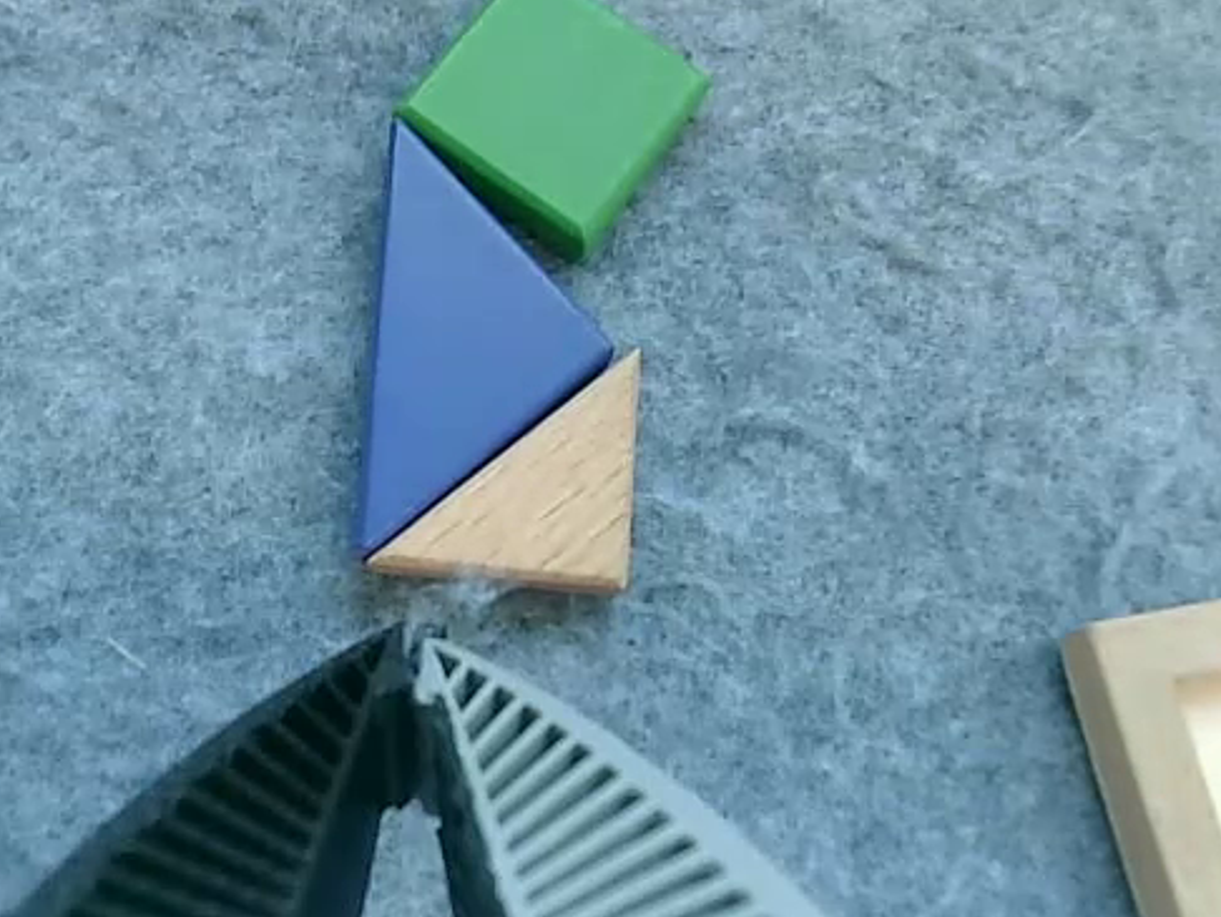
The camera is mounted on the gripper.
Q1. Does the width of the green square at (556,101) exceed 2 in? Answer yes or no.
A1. no

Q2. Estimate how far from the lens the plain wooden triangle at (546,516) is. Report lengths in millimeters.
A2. 145 mm

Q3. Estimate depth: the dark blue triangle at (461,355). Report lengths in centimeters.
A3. 15.1 cm

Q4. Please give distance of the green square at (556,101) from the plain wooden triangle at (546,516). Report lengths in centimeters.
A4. 5.9 cm

